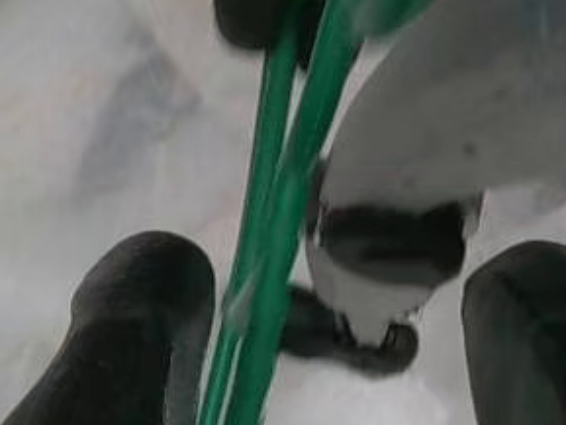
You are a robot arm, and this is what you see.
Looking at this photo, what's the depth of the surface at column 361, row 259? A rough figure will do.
About 41cm from the camera.
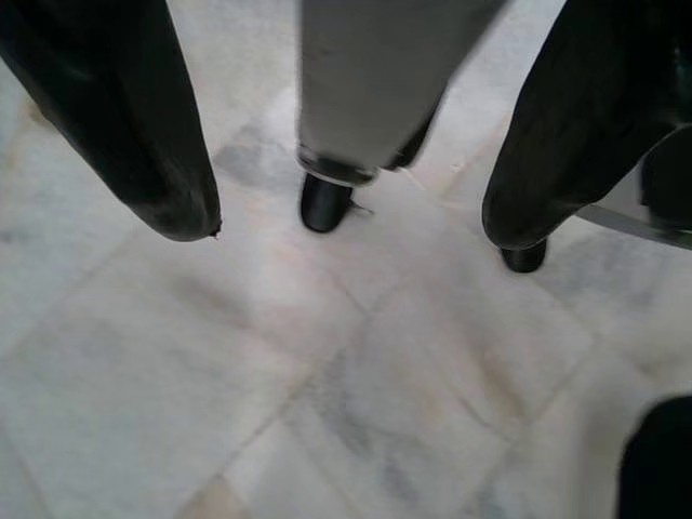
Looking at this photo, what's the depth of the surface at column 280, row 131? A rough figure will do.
About 61cm from the camera.
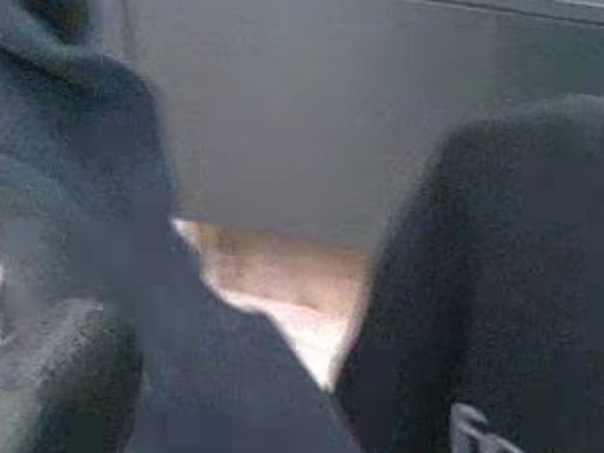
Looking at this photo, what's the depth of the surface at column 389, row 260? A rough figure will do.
About 36cm from the camera.
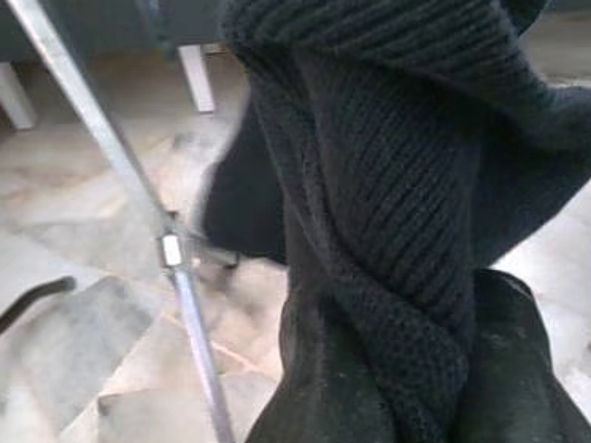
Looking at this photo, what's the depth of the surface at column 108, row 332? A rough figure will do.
About 101cm from the camera.
